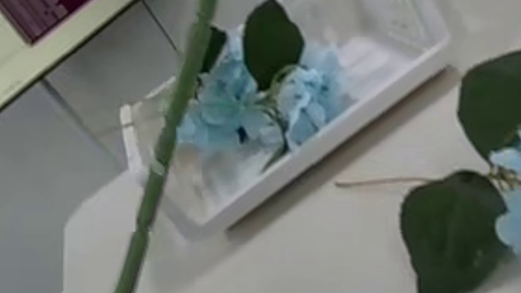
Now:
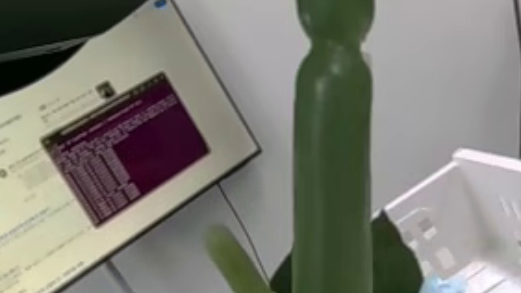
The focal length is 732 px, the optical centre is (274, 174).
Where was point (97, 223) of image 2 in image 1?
[30, 43]
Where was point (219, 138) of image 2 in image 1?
out of view
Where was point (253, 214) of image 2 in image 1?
[177, 27]
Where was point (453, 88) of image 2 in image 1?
out of view
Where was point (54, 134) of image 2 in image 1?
out of view
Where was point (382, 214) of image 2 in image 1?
out of view
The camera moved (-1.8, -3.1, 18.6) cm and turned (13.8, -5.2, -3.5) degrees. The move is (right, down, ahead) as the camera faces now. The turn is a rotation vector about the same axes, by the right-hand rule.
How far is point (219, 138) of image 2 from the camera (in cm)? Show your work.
Same point in image 1: out of view, so can't triangulate
Depth by eye ≈ 218.8 cm
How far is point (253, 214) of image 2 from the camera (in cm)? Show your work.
Same point in image 1: (177, 27)
Lens distortion: small
Corrected for the turn = (177, 27) rotated by (-13.8, 5.2, 3.5) degrees = (249, 202)
Parallax in y = 202 − 214 = -12 px
Pixels from centre = 202 − 174 = 28 px
Depth = (focal length × move down − pixels from centre × move ahead) / parallax = (732 × (-3.1) − 28 × 18.6) / (-12) = (-2269.2 − 520.8) / (-12) = -2790 / (-12) = 232.5 cm
